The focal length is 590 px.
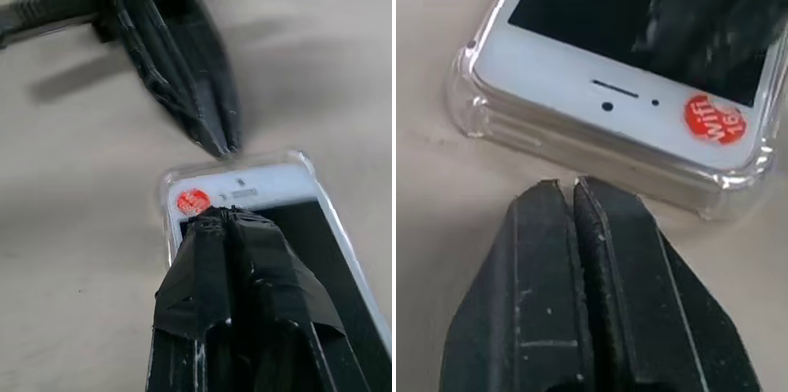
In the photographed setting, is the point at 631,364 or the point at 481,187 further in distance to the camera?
the point at 481,187

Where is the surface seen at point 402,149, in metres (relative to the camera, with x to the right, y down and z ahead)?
(-0.035, -0.009, 0.106)

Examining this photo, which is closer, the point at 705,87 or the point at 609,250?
the point at 609,250

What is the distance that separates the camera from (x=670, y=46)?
107mm

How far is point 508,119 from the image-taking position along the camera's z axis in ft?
0.348

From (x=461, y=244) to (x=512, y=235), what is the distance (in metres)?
0.029

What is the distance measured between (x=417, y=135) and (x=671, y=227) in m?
0.051

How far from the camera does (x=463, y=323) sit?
0.064 meters

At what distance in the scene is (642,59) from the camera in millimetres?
112

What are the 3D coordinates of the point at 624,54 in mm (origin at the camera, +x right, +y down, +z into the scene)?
(6, -27, 113)

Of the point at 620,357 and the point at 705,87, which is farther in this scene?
the point at 705,87

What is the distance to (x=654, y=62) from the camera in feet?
0.364

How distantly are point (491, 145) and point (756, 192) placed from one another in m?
0.050

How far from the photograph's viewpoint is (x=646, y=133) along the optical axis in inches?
4.16

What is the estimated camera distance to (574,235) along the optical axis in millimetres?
78

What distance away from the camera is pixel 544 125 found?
0.347 feet

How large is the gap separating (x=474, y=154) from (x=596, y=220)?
3.8 centimetres

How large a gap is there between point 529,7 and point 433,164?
0.120ft

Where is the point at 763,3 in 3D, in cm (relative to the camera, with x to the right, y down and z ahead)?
(2.7, -3.1, 9.5)

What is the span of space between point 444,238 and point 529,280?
0.129 ft

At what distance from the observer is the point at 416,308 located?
0.301 feet
